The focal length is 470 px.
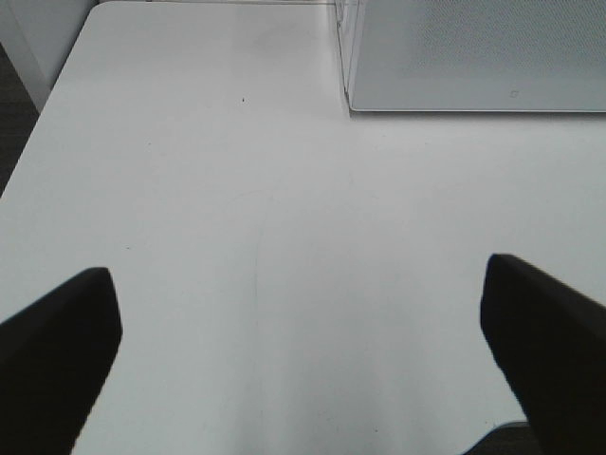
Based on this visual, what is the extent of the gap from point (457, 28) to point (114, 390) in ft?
1.437

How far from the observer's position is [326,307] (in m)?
0.401

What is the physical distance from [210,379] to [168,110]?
327 mm

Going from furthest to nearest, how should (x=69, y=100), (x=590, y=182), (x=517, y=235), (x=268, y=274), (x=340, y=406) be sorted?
(x=69, y=100) → (x=590, y=182) → (x=517, y=235) → (x=268, y=274) → (x=340, y=406)

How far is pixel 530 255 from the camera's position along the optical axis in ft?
1.431

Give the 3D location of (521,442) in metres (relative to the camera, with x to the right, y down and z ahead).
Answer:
(0.155, 0.152, 0.344)

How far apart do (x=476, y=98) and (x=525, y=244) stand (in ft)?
0.586

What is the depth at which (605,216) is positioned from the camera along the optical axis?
46.6cm

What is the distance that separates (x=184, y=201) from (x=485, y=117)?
0.360m

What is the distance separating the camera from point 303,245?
438 mm

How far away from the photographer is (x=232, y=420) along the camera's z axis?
1.135 ft

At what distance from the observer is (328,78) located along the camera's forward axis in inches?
23.41

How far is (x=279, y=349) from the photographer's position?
0.378 meters

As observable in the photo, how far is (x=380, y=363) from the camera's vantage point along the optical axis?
37.3 centimetres

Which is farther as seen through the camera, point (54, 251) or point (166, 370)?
point (54, 251)

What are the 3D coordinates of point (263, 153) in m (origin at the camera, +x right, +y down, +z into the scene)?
(-0.044, -0.081, 0.510)

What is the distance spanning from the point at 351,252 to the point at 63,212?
280mm

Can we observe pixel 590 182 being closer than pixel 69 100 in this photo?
Yes

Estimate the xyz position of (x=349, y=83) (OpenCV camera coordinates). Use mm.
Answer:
(52, -160, 515)

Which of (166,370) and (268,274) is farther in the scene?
(268,274)

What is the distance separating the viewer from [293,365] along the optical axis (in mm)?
371

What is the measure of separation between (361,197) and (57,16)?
1.485 ft

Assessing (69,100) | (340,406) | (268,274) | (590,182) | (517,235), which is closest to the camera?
(340,406)
